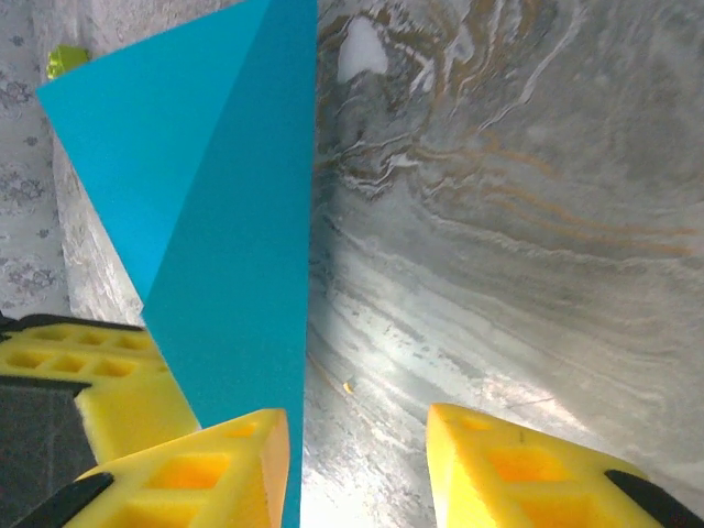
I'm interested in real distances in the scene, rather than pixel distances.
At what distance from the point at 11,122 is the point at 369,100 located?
580 mm

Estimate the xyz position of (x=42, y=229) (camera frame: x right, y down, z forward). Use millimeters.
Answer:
(-403, -46, 550)

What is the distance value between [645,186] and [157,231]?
0.114 m

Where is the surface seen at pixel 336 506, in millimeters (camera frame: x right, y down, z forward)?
(-7, 97, 170)

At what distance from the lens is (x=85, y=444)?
0.113 metres

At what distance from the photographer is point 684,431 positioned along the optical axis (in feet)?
0.268

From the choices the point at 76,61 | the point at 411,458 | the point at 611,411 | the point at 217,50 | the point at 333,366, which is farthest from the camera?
the point at 76,61

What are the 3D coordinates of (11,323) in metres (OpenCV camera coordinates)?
(-0.114, 0.020, 0.142)

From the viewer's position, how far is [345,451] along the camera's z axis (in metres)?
0.160

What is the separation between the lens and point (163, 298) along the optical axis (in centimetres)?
10.1

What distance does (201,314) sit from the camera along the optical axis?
0.357ft

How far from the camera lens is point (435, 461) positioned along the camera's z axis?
0.086 m

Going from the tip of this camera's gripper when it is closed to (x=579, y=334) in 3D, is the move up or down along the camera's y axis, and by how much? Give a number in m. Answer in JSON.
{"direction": "up", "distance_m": 0.020}

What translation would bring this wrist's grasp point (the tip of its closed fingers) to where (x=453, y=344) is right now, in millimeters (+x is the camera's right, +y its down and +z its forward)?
(27, -13, 25)

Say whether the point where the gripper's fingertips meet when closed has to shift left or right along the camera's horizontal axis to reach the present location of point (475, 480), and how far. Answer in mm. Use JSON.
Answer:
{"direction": "right", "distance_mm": 17}

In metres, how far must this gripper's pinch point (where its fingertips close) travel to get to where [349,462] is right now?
0.077

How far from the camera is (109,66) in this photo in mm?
116

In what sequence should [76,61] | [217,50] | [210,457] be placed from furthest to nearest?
[76,61] → [217,50] → [210,457]

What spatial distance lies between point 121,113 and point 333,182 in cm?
6.5

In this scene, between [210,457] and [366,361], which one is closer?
[210,457]

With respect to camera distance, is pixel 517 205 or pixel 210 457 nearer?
pixel 210 457

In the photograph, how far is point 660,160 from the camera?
79 millimetres

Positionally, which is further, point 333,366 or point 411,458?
point 333,366

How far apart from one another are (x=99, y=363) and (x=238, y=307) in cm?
4.9

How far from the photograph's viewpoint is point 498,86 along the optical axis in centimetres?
10.0

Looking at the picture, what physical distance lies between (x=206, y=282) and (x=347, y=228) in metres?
0.053

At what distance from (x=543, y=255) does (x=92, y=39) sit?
374 mm
